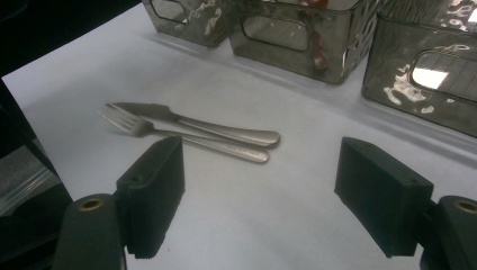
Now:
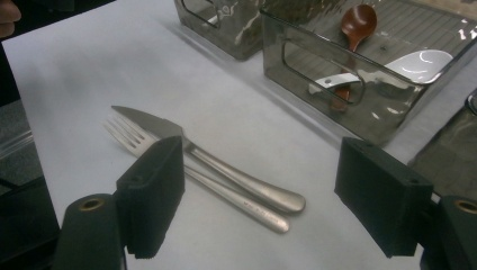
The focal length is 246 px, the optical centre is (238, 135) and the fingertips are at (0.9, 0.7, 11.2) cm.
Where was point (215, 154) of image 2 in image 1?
[199, 118]
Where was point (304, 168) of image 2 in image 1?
[276, 113]
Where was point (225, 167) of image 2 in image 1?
[208, 125]
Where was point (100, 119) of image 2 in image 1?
[97, 111]
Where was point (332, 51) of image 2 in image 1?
[283, 10]
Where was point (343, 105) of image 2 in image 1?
[299, 55]
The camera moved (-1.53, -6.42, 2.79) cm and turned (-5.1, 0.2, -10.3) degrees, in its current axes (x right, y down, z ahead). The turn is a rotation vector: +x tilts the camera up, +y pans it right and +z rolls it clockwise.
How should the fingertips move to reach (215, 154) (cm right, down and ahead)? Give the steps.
In image 1: (199, 118)
Lens distortion: small
With the camera's turn undone = (199, 118) rotated by (5.1, -0.2, 10.3) degrees = (203, 89)
Parallax in y = 89 − 154 = -65 px
Pixels from centre = 89 − 135 = -46 px
Depth = (focal length × move down − pixels from centre × move ahead) / parallax = (246 × (-6.42) − (-46) × 2.79) / (-65) = (-1579.32 − (-128.34)) / (-65) = -1450.98 / (-65) = 22.3 cm
Right of the camera = (x − centre x) × depth / focal length = (215 − 238) × 22.3 / 246 = -2.1 cm
Down from the camera = (y − centre y) × depth / focal length = (154 − 135) × 22.3 / 246 = 1.7 cm
From the fingertips = (right, down, depth) − fingertips = (-2.1, 1.7, 22.3) − (0.9, 0.7, 11.2) = (-3.0, 1.0, 11.1) cm
Between the fingers? no
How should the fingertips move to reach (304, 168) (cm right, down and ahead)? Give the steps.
In image 1: (276, 113)
Lens distortion: small
With the camera's turn undone = (276, 113) rotated by (5.1, -0.2, 10.3) degrees = (281, 98)
Parallax in y = 98 − 168 = -70 px
Pixels from centre = 98 − 135 = -37 px
Depth = (focal length × move down − pixels from centre × move ahead) / parallax = (246 × (-6.42) − (-37) × 2.79) / (-70) = (-1579.32 − (-103.23)) / (-70) = -1476.09 / (-70) = 21.1 cm
Right of the camera = (x − centre x) × depth / focal length = (304 − 238) × 21.1 / 246 = 5.7 cm
Down from the camera = (y − centre y) × depth / focal length = (168 − 135) × 21.1 / 246 = 2.8 cm
From the fingertips = (right, down, depth) − fingertips = (5.7, 2.8, 21.1) − (0.9, 0.7, 11.2) = (4.8, 2.1, 9.9) cm
Between the fingers? no
